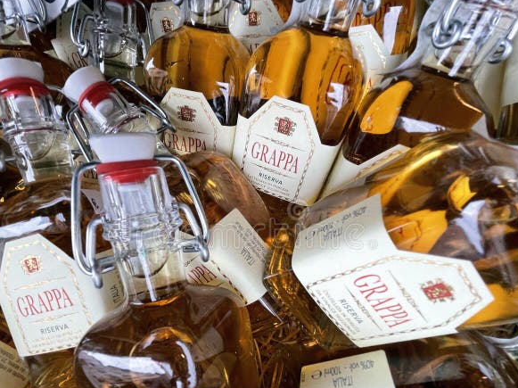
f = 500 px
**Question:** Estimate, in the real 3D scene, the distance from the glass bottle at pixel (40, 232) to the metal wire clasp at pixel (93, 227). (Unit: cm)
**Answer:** Roughly 3.6 cm

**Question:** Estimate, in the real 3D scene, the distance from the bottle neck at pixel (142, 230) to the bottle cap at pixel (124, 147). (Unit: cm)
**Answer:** Roughly 2.9 cm

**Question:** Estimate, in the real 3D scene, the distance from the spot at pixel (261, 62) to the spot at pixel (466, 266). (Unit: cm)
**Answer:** Roughly 12.0 cm

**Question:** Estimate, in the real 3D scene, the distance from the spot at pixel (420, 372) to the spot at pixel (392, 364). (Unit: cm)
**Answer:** Roughly 1.0 cm

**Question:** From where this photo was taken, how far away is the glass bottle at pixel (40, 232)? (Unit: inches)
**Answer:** Roughly 7.6 in

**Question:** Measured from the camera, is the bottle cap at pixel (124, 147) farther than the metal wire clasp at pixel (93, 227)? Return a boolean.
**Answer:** False

